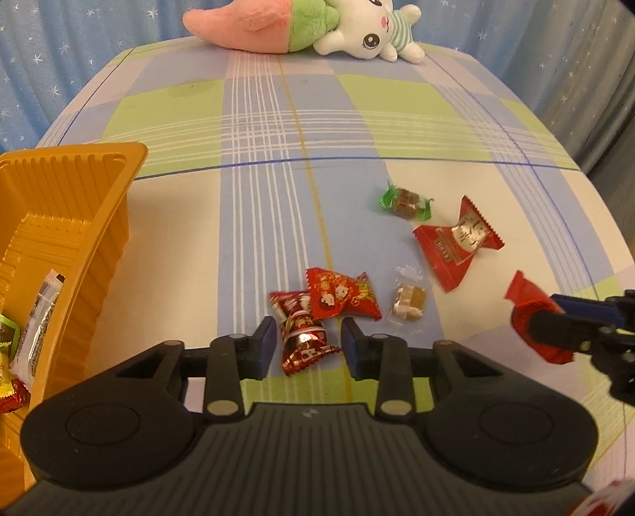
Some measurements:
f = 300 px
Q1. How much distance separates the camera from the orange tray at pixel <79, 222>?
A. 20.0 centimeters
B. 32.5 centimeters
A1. A

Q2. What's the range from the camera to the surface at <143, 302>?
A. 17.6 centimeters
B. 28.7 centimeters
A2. A

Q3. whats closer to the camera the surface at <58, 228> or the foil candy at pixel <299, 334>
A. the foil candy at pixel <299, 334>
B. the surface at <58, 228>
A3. A

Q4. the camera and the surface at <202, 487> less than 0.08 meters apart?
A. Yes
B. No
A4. A

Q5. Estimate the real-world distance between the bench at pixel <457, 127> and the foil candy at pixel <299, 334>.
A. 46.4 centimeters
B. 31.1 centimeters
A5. B

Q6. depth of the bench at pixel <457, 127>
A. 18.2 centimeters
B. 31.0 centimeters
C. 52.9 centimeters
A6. B

